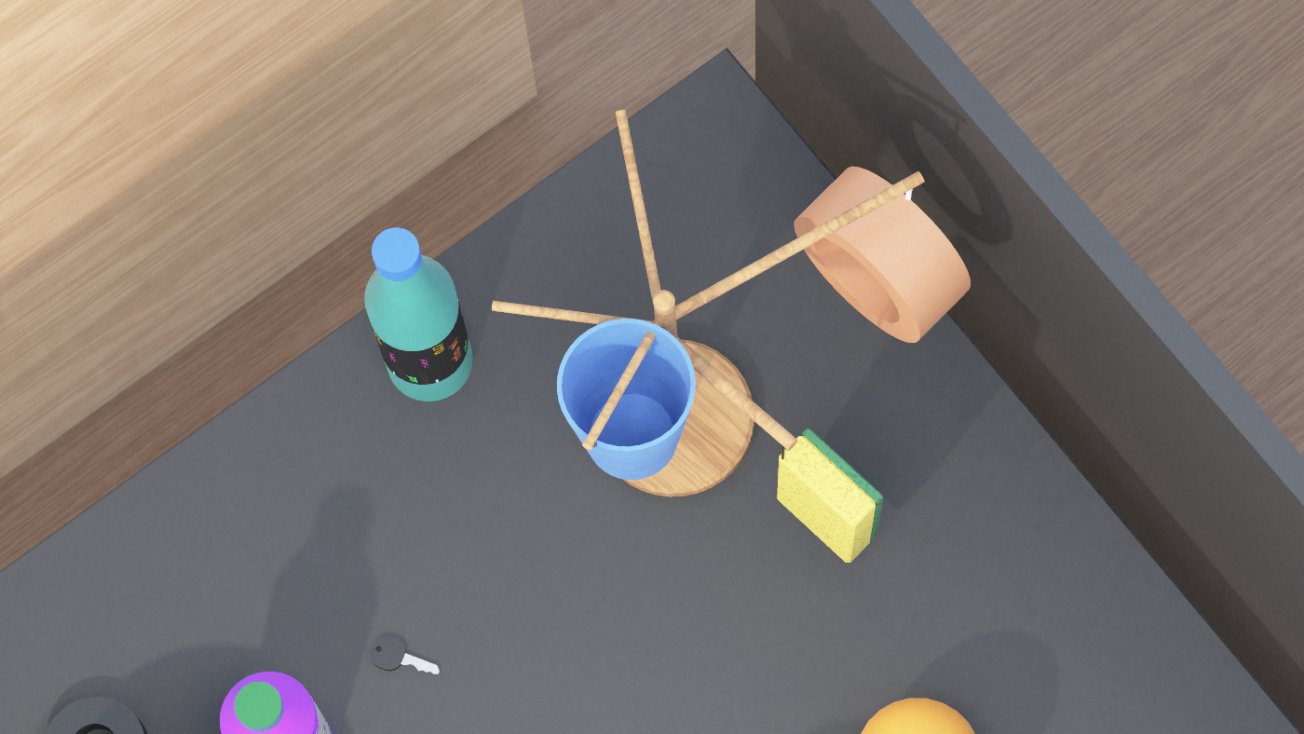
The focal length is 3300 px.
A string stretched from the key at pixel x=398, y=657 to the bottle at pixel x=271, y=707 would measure 0.17 m.
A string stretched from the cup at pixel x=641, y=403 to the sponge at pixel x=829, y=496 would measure 0.13 m.
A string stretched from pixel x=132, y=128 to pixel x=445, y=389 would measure 0.48 m.
